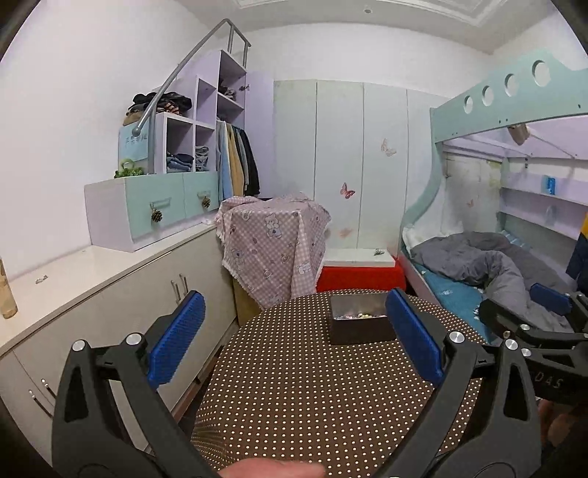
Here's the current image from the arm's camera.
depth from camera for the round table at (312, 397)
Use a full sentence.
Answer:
The distance between the lens and the round table at (312, 397) is 28.0 centimetres.
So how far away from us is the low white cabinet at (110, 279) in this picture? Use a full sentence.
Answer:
The depth at the low white cabinet at (110, 279) is 50.7 centimetres.
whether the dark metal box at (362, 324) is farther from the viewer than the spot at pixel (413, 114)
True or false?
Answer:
false
